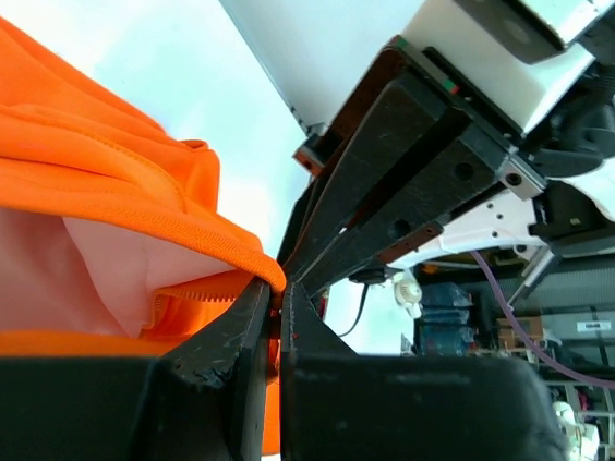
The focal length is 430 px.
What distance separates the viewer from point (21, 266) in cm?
29.6

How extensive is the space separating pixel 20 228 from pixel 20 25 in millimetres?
174

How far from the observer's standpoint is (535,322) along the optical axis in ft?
14.605

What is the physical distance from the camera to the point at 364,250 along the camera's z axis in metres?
0.177

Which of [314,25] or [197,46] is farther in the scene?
[314,25]

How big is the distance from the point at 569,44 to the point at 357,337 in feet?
2.475

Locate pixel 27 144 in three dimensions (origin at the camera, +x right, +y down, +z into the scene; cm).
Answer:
(-11.1, -3.4, 16.6)

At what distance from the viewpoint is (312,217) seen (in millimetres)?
178

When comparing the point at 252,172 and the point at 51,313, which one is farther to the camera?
the point at 252,172

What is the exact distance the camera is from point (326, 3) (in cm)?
66.4

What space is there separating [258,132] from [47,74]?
0.342m

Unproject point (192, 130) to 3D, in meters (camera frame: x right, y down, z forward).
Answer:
(-0.137, -0.119, 0.509)

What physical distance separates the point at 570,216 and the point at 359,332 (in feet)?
1.548

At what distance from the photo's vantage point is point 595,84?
220mm

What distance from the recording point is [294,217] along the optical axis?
0.766 feet

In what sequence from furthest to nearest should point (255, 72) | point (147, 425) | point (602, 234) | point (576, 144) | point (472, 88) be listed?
point (255, 72) > point (602, 234) > point (576, 144) > point (472, 88) > point (147, 425)

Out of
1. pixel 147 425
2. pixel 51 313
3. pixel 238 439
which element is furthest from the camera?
pixel 51 313

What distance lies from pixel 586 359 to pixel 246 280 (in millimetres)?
5178

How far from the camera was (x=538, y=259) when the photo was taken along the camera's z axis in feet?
2.703

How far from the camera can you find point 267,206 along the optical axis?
2.056 feet

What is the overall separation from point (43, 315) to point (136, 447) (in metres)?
0.326

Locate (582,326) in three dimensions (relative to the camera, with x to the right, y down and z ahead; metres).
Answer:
(2.739, 0.956, 4.284)
